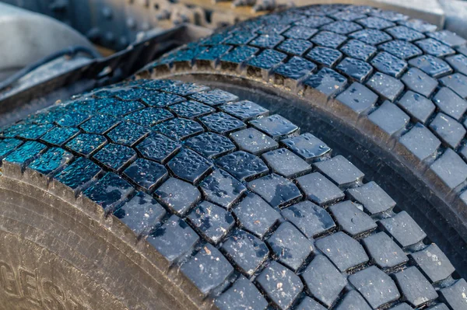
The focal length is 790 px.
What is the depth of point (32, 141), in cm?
73.4
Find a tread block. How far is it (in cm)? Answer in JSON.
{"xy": [275, 189], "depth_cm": 67.7}
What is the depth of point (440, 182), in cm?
75.9
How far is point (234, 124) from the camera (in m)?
0.737
